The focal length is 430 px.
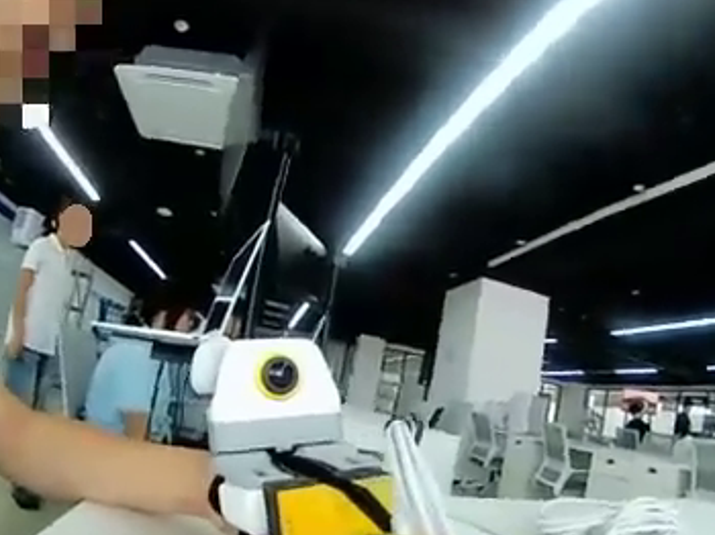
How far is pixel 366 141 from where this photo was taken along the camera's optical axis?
344.4 cm

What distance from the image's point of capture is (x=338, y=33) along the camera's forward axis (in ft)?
7.758

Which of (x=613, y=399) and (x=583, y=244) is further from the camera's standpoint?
(x=613, y=399)

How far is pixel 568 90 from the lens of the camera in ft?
7.710

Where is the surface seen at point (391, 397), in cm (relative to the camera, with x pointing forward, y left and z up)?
(581.8, -46.9, -180.6)

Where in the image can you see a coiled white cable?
(609,521)

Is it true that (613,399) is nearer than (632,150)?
No

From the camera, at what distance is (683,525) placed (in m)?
0.436

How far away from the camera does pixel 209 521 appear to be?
31.1 centimetres

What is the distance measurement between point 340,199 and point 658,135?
3048mm

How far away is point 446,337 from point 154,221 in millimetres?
4254

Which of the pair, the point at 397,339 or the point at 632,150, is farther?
the point at 397,339

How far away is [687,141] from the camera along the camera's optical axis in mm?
2254

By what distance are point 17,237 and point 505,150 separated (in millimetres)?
5751

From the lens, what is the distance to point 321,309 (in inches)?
68.82

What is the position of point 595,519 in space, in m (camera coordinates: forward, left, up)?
(0.363, -0.266, -0.269)

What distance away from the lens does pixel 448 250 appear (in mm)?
4925

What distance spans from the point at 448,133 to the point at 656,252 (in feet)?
8.432
